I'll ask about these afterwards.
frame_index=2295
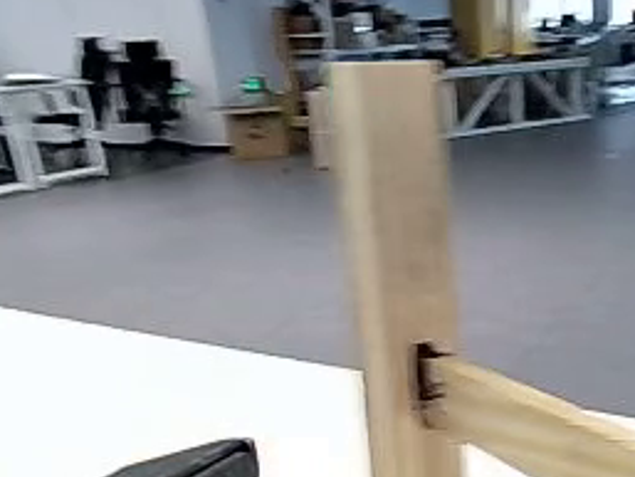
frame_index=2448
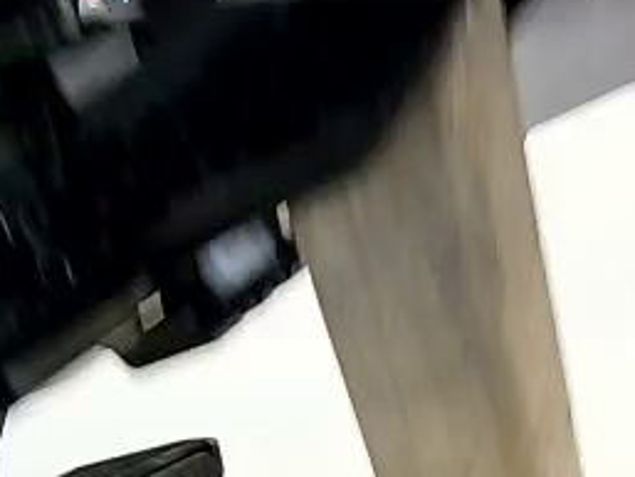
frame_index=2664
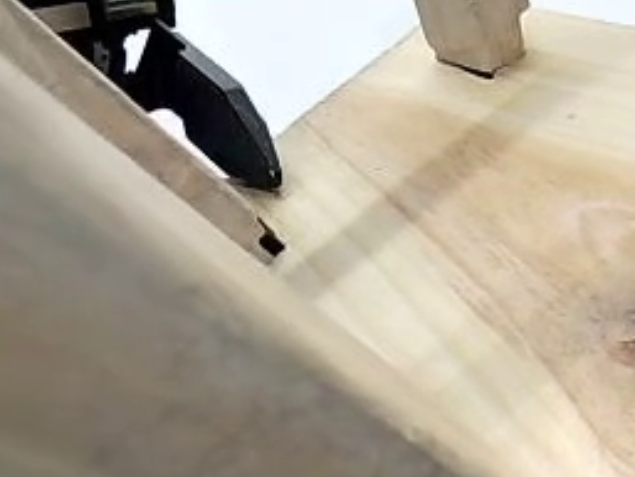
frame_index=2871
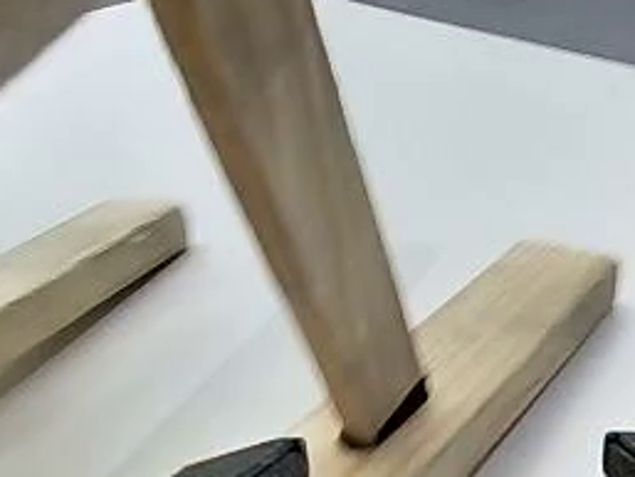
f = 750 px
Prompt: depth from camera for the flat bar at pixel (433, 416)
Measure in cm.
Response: The flat bar at pixel (433, 416) sits about 18.3 cm away.

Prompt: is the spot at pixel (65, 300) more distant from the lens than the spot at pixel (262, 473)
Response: Yes.

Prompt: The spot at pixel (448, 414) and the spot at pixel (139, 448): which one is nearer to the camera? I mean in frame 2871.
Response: The spot at pixel (448, 414) is closer to the camera.

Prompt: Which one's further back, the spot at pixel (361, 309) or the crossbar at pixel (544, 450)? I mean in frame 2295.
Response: The spot at pixel (361, 309) is the farther one.

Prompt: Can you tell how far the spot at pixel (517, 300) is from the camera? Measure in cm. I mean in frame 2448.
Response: 12.6 cm.

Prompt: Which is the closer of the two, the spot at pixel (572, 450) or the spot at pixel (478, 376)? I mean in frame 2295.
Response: The spot at pixel (572, 450) is closer to the camera.

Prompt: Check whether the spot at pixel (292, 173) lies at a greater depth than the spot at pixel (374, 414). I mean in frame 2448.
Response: No.

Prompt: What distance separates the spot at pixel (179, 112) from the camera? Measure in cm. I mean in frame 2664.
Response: It's roughly 28.1 cm from the lens.

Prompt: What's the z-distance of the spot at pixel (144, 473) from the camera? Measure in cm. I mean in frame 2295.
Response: About 8.1 cm from the camera.

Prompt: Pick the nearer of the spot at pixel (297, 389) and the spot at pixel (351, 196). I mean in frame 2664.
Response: The spot at pixel (297, 389) is nearer.

